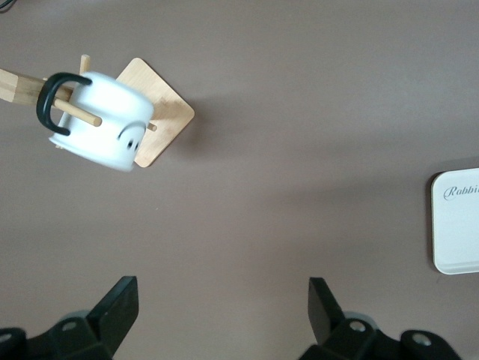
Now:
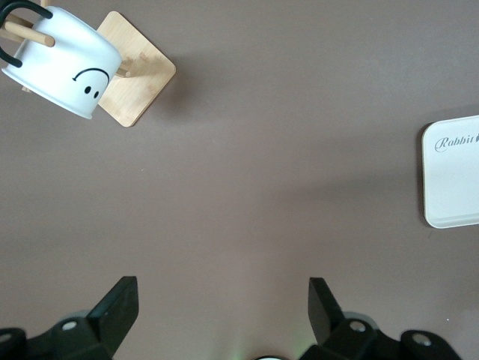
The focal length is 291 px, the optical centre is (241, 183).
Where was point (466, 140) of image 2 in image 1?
[474, 190]
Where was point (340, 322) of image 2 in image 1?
on the gripper
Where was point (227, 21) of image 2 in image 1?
[246, 70]
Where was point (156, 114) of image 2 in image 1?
[173, 155]
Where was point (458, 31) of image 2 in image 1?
[466, 87]
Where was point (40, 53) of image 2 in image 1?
[82, 124]
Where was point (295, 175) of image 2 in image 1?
[307, 218]
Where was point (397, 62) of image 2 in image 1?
[408, 114]
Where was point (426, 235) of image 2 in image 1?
[434, 280]
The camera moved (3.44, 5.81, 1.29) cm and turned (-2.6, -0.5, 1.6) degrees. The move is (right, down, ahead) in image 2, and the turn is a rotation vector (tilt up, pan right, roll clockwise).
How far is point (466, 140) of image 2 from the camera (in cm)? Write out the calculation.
In image 1: (474, 190)
Lens distortion: small
Corrected for the turn = (474, 190) rotated by (2.6, 0.5, -1.6) degrees = (478, 170)
Parallax in y = 170 - 140 = 30 px
Pixels from centre = 170 - 183 = -13 px
Depth = (focal length * move down - pixels from centre * move ahead) / parallax = (291 * 5.81 - (-13) * 1.29) / 30 = (1690.71 - (-16.77)) / 30 = 1707.48 / 30 = 56.9 cm
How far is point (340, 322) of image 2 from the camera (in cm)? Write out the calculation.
In image 1: it moves with the camera, so can't triangulate
Depth by eye ~ 11.2 cm
